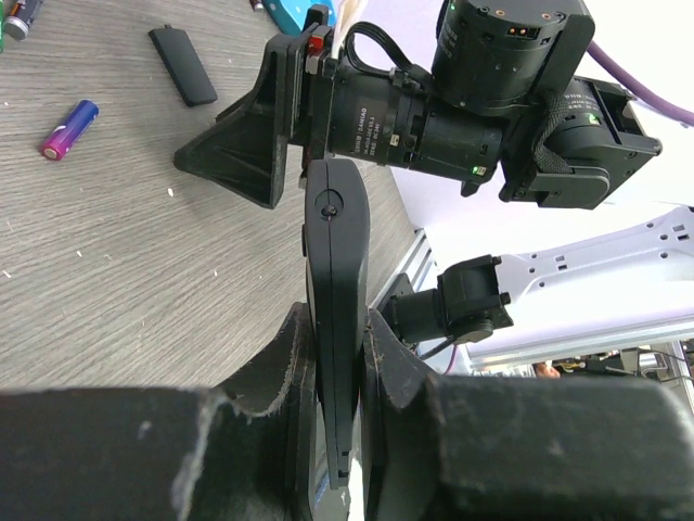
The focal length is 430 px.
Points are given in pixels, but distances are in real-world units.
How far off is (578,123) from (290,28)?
0.370 meters

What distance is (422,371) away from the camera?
87mm

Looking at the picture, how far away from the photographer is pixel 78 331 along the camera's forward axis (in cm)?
20.4

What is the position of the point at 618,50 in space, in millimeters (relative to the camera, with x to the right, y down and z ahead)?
(408, -320, 635)

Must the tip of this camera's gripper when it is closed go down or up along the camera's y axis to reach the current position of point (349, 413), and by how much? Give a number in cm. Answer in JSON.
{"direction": "down", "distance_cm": 2.2}

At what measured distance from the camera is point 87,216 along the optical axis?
8.81 inches

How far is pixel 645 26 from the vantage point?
616mm

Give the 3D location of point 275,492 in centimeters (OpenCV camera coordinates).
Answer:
(-1.0, 3.3, 6.1)

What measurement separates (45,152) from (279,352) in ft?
0.629

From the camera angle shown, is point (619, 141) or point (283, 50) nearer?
point (283, 50)

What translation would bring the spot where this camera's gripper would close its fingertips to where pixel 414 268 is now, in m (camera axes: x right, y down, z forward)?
(0.114, -0.009, 0.560)

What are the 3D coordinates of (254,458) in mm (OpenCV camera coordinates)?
(-11, 22, 48)

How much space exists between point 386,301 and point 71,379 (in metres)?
0.394

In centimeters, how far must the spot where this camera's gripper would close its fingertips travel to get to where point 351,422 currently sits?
4.3

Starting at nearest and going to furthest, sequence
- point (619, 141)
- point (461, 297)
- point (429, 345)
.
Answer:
1. point (619, 141)
2. point (461, 297)
3. point (429, 345)

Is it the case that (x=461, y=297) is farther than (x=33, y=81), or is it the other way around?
(x=461, y=297)

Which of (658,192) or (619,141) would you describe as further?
(658,192)

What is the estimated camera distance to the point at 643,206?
70.0 centimetres

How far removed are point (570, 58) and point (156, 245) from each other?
0.827 feet

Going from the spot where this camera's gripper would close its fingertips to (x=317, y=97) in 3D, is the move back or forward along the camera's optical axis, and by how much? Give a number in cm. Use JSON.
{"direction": "forward", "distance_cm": 8.9}

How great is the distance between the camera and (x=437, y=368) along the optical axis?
0.674m

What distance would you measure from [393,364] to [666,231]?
427 mm

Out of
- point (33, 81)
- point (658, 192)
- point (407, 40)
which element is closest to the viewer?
point (33, 81)

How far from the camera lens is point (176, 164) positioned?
285 millimetres

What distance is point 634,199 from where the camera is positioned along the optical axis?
0.298 meters

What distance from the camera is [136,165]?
0.854ft
